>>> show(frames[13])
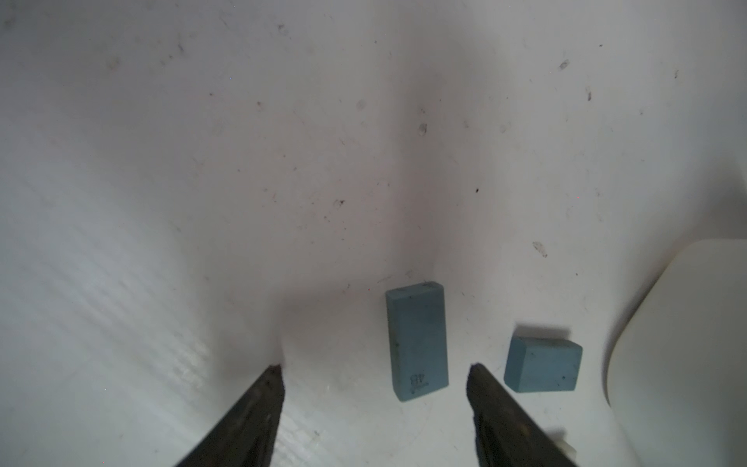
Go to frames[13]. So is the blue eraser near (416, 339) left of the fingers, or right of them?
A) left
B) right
B
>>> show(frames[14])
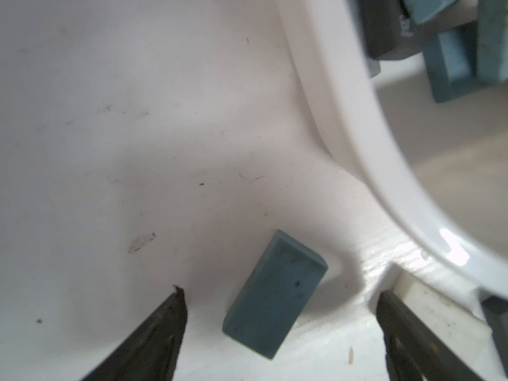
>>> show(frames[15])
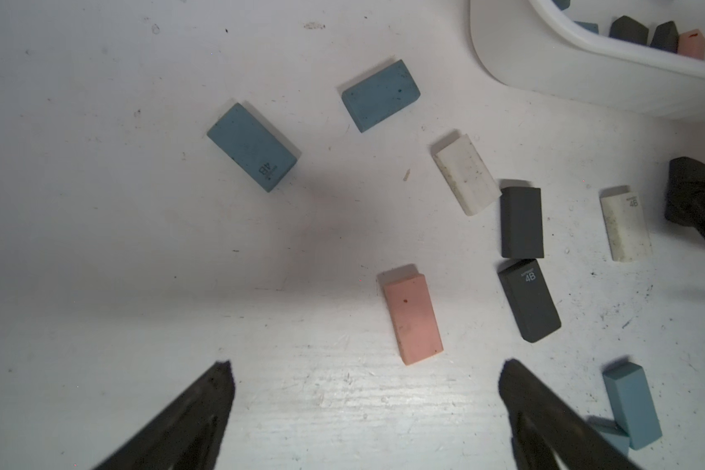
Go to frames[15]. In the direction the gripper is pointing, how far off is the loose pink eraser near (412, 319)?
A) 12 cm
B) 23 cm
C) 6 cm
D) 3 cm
C
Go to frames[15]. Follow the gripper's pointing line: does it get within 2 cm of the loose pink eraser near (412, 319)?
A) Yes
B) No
B
